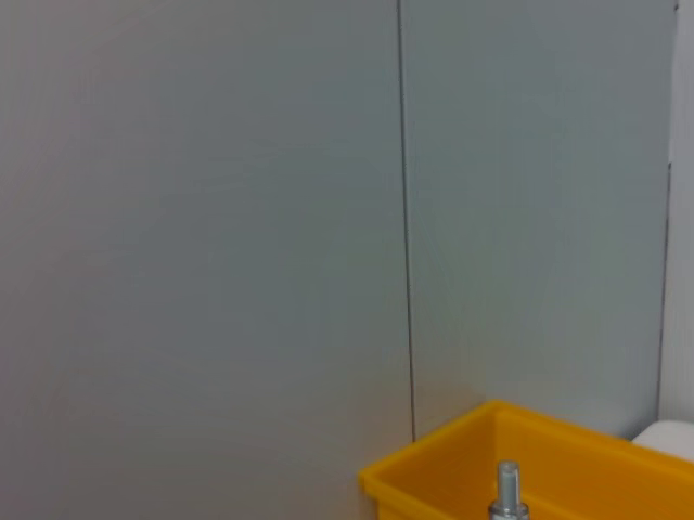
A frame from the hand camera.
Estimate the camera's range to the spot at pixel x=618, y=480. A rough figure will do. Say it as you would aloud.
four hundred fifteen millimetres
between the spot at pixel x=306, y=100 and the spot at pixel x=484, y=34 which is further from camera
the spot at pixel x=484, y=34
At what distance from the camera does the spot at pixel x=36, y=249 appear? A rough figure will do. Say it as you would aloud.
two hundred fifty-two millimetres
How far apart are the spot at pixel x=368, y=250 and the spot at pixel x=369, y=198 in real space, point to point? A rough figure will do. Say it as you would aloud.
thirty millimetres
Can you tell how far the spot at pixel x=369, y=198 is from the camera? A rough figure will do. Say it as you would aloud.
three hundred seventy-three millimetres
